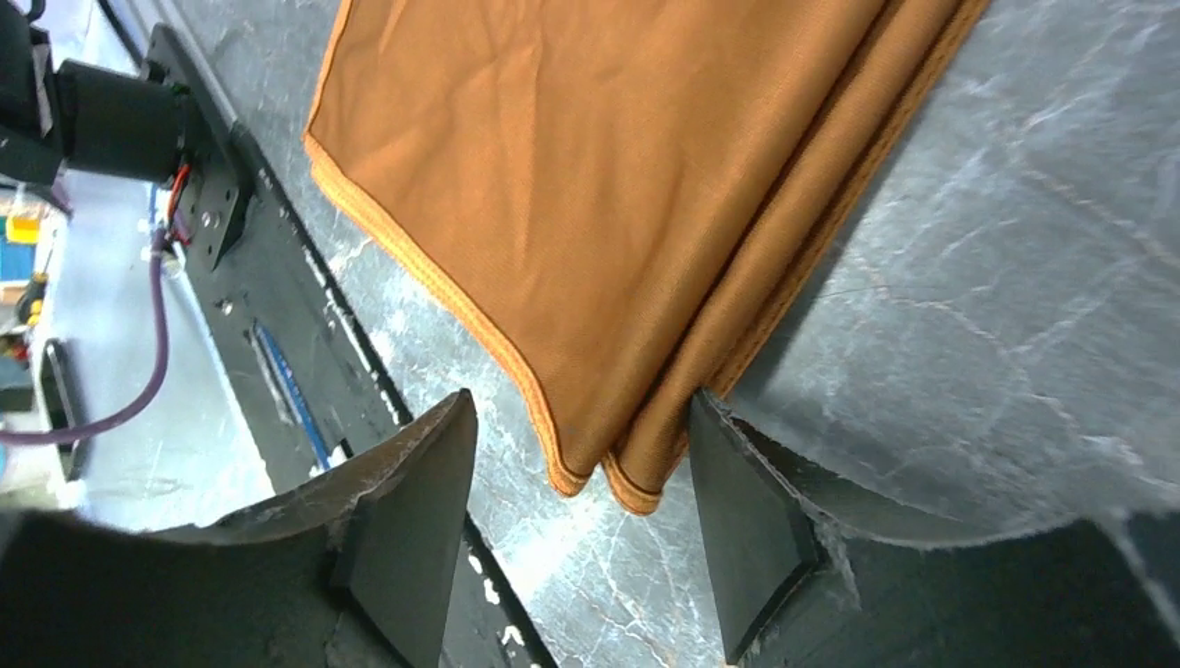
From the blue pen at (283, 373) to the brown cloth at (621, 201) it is 0.228 m.
